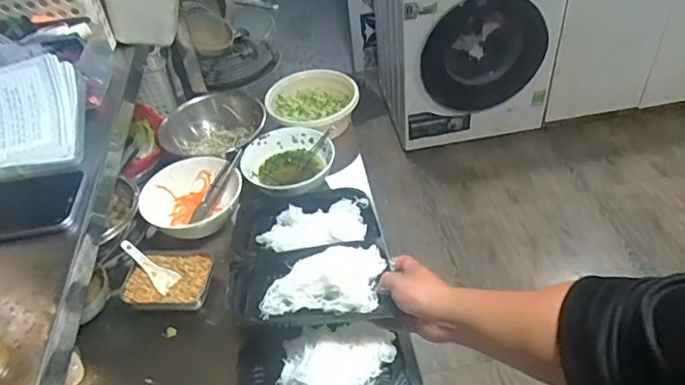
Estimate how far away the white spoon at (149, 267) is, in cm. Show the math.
Opposite edges: (122, 241), (172, 286)
Physical span across the line of sight: about 11.0 cm
Apparent span = sqrt((172 - 122)^2 + (286 - 241)^2) = 67 px
Focal length: about 520 px
Depth = focal length * physical span / apparent span = 520 * 11.0 / 67 = 85.4 cm
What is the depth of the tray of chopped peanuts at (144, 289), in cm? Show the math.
Opposite edges: (125, 280), (210, 281)
Physical span across the line of sight: about 13.8 cm
Apparent span = sqrt((210 - 125)^2 + (281 - 280)^2) = 85 px
Depth = focal length * physical span / apparent span = 520 * 13.8 / 85 = 84.4 cm
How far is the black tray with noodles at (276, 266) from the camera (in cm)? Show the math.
Opposite edges: (228, 306), (388, 295)
Physical span across the line of sight: about 22.1 cm
Apparent span = sqrt((388 - 228)^2 + (306 - 295)^2) = 160 px
Depth = focal length * physical span / apparent span = 520 * 22.1 / 160 = 71.8 cm
